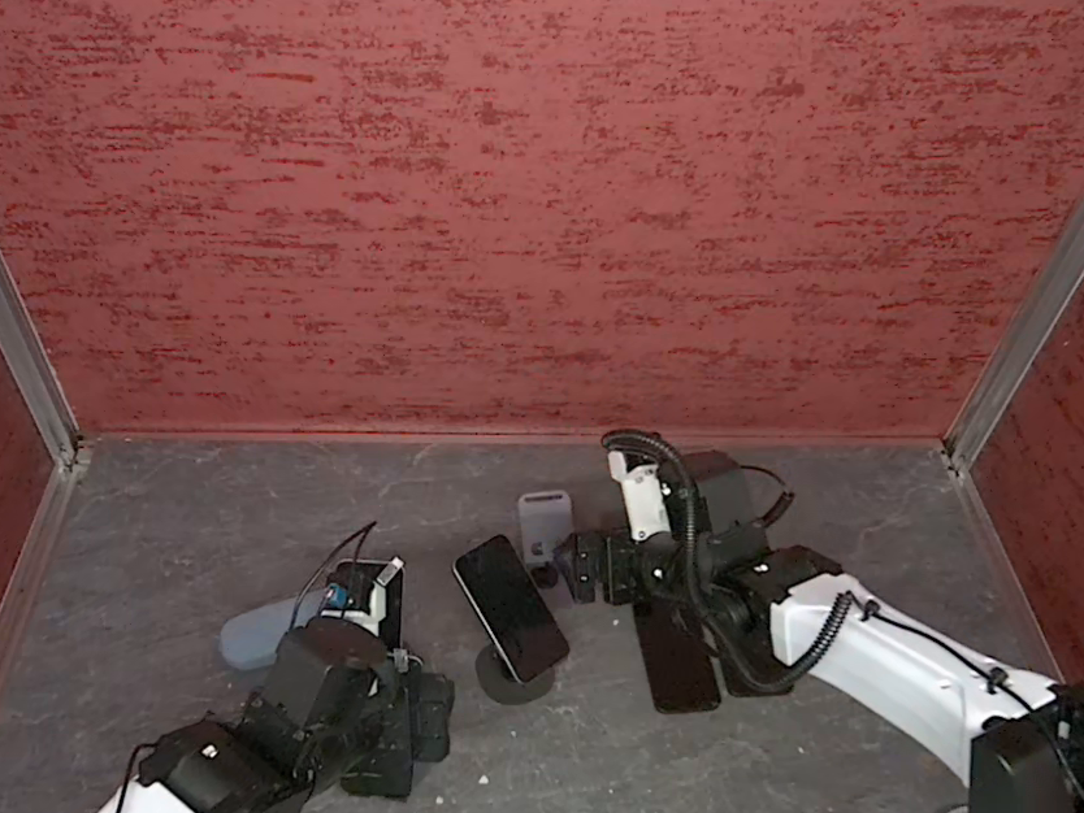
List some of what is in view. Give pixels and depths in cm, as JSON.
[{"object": "dark round stand", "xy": [499, 682], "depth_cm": 97.1}]
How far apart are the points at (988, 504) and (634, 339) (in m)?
0.529
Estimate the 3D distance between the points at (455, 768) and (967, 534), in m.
0.714
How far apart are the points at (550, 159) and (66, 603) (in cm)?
72.1
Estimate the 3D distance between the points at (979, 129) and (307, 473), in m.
0.833
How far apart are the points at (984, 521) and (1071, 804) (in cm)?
84.4
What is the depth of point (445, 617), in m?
1.063
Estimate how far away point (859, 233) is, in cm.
102.5
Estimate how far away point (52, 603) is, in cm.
107.8
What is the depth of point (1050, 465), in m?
1.105
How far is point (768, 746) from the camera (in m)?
0.963
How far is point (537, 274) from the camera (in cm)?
105.4
